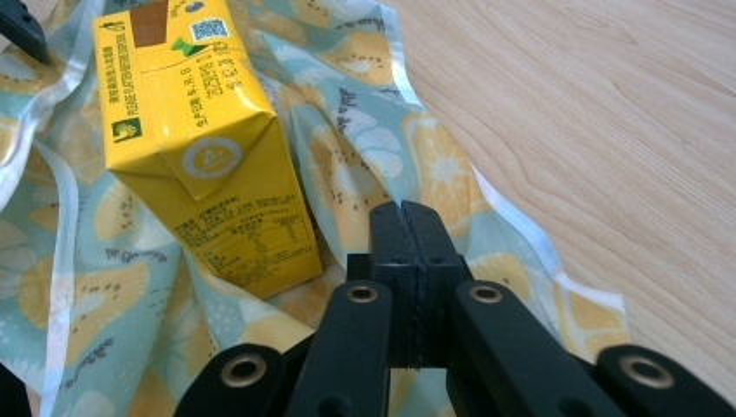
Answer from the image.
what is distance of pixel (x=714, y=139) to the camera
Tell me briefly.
Looks like 0.224 metres.
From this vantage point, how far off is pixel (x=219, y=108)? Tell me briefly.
Estimated at 0.090 metres.
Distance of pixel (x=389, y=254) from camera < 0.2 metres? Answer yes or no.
yes
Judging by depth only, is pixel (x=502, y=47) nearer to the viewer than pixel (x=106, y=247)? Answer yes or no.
no
